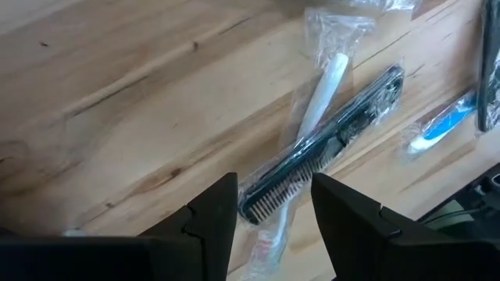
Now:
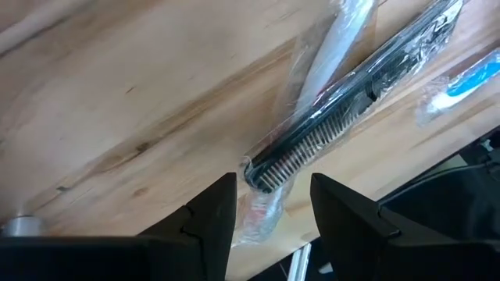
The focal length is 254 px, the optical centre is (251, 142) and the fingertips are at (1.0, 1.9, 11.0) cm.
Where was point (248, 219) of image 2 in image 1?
[255, 250]
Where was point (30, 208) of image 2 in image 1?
[79, 223]
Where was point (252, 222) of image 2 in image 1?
[259, 253]
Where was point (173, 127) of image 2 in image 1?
[200, 157]
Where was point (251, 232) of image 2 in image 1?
[258, 264]
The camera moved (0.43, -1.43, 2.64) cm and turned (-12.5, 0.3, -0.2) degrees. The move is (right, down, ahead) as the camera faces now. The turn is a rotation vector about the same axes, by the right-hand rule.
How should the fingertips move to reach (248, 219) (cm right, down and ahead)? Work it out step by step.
Same point in image 1: (255, 250)
Lens distortion: small
Without the rotation = (255, 250) rotated by (12.5, -0.3, 0.2) degrees = (253, 189)
Shift in y = 189 - 219 = -30 px
Pixels from centre = 189 - 142 = 47 px
Depth = (focal length * move down - pixels from centre * move ahead) / shift = (254 * (-1.43) - 47 * 2.64) / (-30) = (-363.22 - 124.08) / (-30) = -487.3 / (-30) = 16.2 cm
Right of the camera = (x - centre x) * depth / focal length = (248 - 251) * 16.2 / 254 = -0.2 cm
Down from the camera = (y - centre y) * depth / focal length = (219 - 142) * 16.2 / 254 = 4.9 cm
From the fingertips = (right, down, depth) - fingertips = (-0.2, 4.9, 16.2) - (1.0, 1.9, 11.0) = (-1.2, 3.0, 5.2) cm
Would the fingertips close on that exact spot? no
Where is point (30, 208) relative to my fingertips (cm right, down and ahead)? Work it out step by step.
Same point in image 1: (79, 223)
Lens distortion: small
Without the rotation = (79, 223) rotated by (12.5, -0.3, 0.2) degrees = (84, 165)
Shift in x = 84 - 30 = 54 px
Pixels from centre = 84 - 251 = -167 px
Depth = (focal length * move right - pixels from centre * move ahead) / shift = (254 * 0.43 - (-167) * 2.64) / 54 = (109.22 - (-440.88)) / 54 = 550.1 / 54 = 10.2 cm
Right of the camera = (x - centre x) * depth / focal length = (30 - 251) * 10.2 / 254 = -8.9 cm
Down from the camera = (y - centre y) * depth / focal length = (208 - 142) * 10.2 / 254 = 2.7 cm
From the fingertips = (right, down, depth) - fingertips = (-8.9, 2.7, 10.2) - (1.0, 1.9, 11.0) = (-9.9, 0.8, -0.8) cm
Would the fingertips close on that exact spot? no
